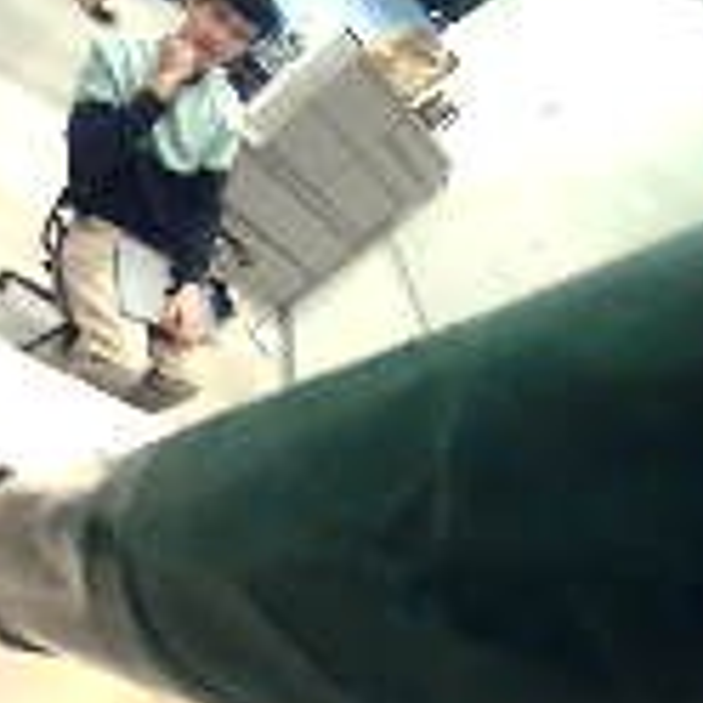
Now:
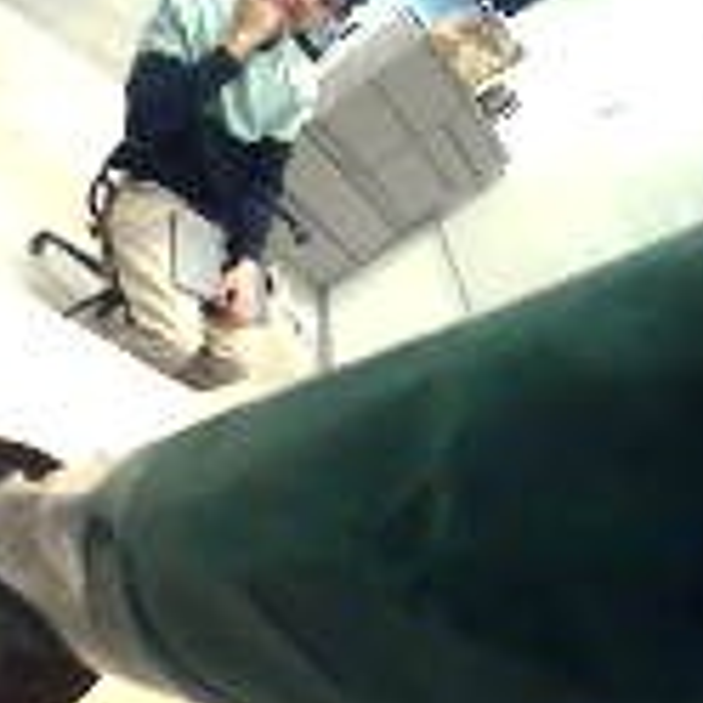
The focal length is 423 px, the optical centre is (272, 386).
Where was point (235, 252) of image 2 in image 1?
[178, 278]
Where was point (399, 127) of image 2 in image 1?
[342, 144]
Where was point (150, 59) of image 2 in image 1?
[84, 105]
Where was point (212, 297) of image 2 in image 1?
[159, 321]
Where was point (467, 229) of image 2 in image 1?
[418, 238]
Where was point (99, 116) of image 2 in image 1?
[53, 156]
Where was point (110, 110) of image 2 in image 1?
[59, 152]
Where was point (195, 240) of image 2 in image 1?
[138, 269]
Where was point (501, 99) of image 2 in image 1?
[440, 109]
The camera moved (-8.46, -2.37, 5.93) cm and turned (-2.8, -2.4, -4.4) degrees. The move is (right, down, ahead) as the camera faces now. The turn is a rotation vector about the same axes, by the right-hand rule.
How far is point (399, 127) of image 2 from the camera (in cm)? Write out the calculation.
In image 1: (342, 144)
Lens distortion: too large to triangulate
Depth by eye ≈ 174.1 cm
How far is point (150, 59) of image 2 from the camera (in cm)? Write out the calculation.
In image 1: (84, 105)
Lens distortion: too large to triangulate
Depth by eye ≈ 71.3 cm
